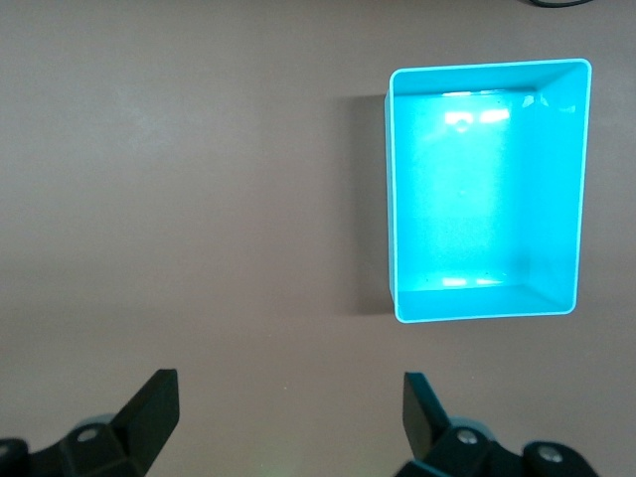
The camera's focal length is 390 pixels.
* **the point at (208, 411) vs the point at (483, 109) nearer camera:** point at (483, 109)
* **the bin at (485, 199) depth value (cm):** 58.6
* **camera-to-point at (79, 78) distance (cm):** 55.6
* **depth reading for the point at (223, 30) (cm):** 54.4
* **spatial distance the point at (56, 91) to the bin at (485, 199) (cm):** 65.9
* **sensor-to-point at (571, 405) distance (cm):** 64.7
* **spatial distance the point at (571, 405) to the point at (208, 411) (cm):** 61.8
